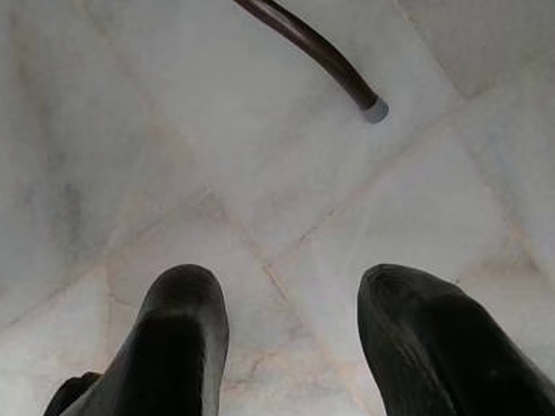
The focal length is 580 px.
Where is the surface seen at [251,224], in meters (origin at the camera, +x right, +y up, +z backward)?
(-0.030, -0.019, -0.649)

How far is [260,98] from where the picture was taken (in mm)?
662

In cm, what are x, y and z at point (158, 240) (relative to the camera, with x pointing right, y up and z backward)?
(-13.3, -3.6, -63.6)

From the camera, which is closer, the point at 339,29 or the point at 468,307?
the point at 468,307

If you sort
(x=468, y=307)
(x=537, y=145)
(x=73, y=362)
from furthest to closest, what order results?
(x=537, y=145), (x=73, y=362), (x=468, y=307)

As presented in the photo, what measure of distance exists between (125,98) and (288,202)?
0.714 feet

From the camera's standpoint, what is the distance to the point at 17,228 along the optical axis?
2.035 feet

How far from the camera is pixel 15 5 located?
0.642m

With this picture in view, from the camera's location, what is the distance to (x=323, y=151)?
2.180 feet

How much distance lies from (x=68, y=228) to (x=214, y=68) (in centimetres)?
24.4

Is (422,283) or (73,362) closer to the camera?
(422,283)

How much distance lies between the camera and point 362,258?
0.657m

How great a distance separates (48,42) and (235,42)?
211mm

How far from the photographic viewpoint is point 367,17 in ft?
2.249

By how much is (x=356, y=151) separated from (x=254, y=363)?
265mm

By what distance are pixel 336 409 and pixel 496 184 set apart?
1.029 ft

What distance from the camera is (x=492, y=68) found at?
0.695m

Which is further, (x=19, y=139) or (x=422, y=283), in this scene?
(x=19, y=139)

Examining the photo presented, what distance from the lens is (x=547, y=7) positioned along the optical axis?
710 millimetres

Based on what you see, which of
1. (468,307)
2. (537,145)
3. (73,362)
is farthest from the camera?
(537,145)

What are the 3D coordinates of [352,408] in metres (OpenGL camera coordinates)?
(0.083, -0.224, -0.640)

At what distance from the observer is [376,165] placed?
2.194 feet

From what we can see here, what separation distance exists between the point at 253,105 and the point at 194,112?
67mm
